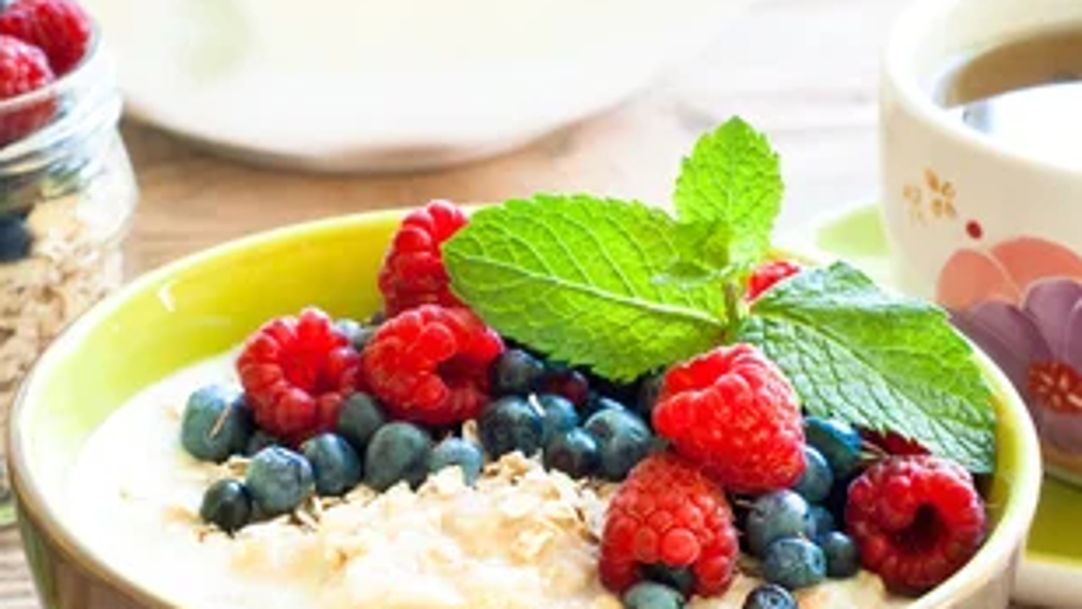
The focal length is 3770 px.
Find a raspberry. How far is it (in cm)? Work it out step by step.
Pixel: (733, 418)
Opposite edges: (677, 365), (796, 477)
Size in the image = √((796 − 677)² + (477 − 365)²) = 163 px
True size ≈ 2.3 cm
Depth = focal length × true size / size in the image = 3770 × 2.3 / 163 = 53.2 cm
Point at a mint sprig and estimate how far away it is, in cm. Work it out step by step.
Pixel: (698, 302)
Opposite edges: (467, 225), (985, 386)
Size in the image = √((985 − 467)² + (386 − 225)²) = 542 px
True size ≈ 8.0 cm
Depth = focal length × true size / size in the image = 3770 × 8.0 / 542 = 55.6 cm
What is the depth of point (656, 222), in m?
0.57
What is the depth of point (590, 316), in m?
0.56
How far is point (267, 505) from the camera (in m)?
0.54
